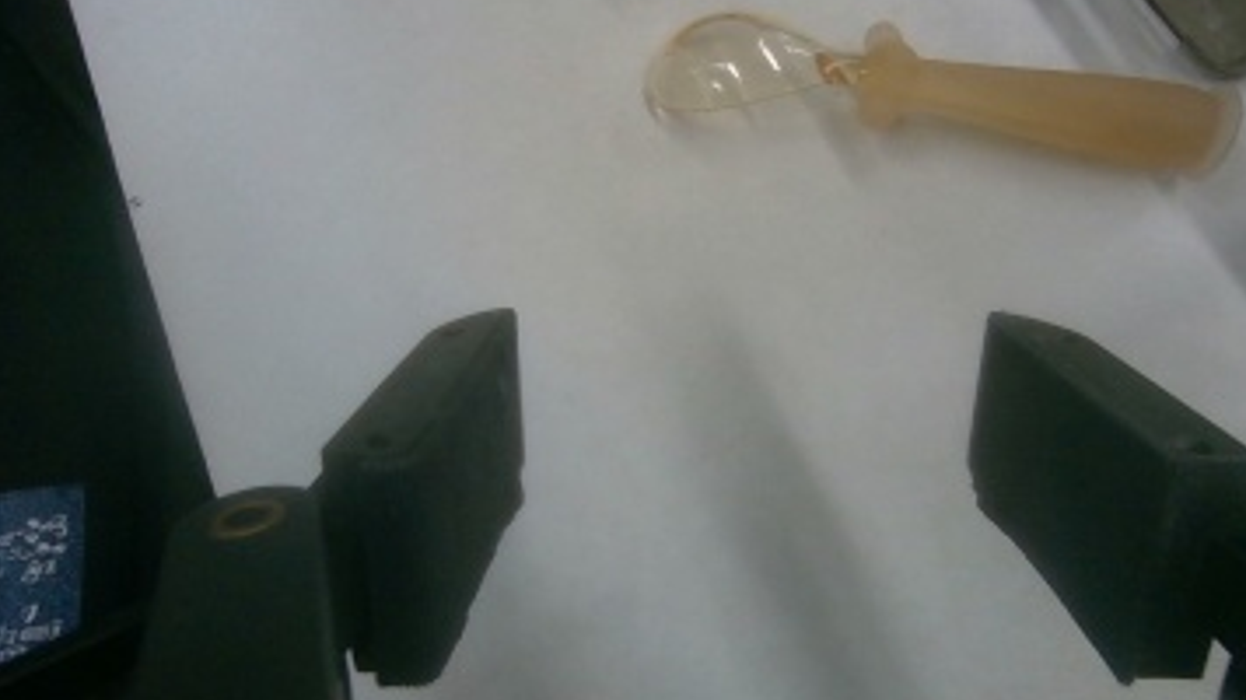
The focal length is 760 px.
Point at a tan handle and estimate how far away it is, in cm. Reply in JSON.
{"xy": [1139, 124], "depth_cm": 16.3}
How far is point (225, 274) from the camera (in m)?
0.170
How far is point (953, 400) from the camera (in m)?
0.161
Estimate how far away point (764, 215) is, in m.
0.173
